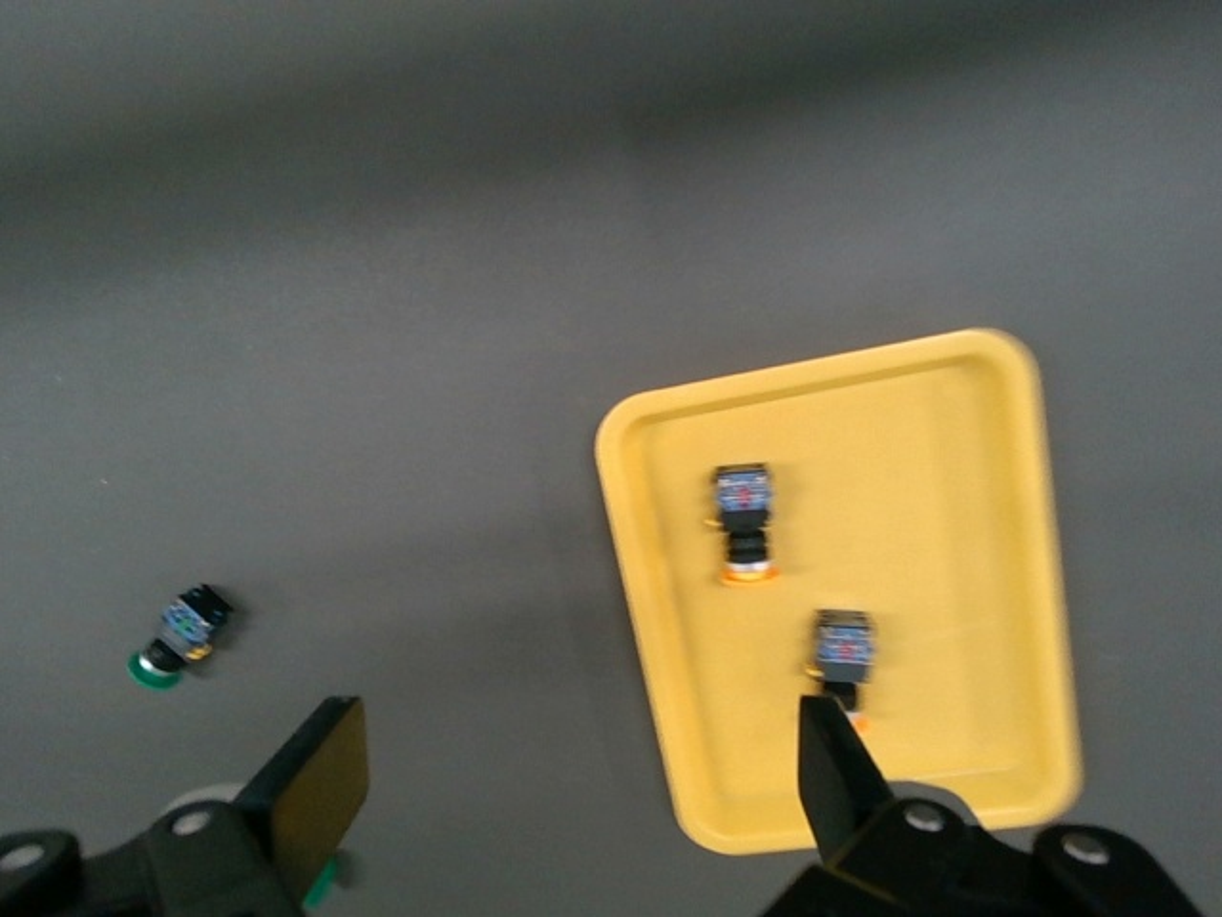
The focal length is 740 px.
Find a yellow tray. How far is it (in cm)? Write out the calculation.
Pixel: (905, 453)
Edges: (639, 646), (1059, 565)
Span in pixels = sqrt((1059 - 639)**2 + (646 - 565)**2) = 428 px
Actual span ~ 27.0 cm
Depth = focal length * actual span / span in pixels = 740 * 27.0 / 428 = 46.7 cm
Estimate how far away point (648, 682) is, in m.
0.503
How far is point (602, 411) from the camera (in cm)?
50.0
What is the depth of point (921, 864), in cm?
9.4
